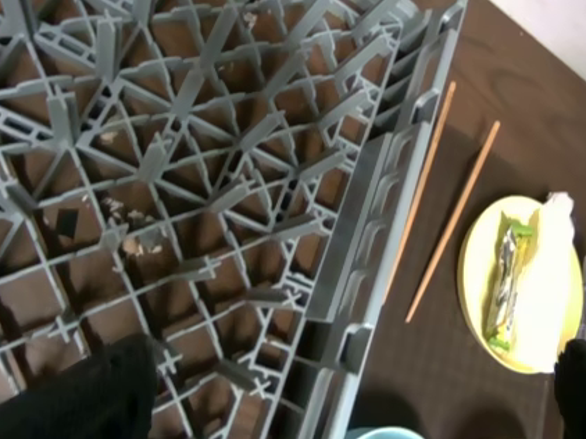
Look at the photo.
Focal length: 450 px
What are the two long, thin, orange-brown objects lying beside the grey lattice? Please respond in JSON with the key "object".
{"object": "chopsticks"}
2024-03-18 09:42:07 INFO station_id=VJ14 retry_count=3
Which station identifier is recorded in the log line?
VJ14
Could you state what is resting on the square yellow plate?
The plate is round, not square; it holds a green-and-silver wrapper and something white.
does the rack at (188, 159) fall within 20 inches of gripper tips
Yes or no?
Yes
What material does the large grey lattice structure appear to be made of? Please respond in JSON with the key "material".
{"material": "plastic"}
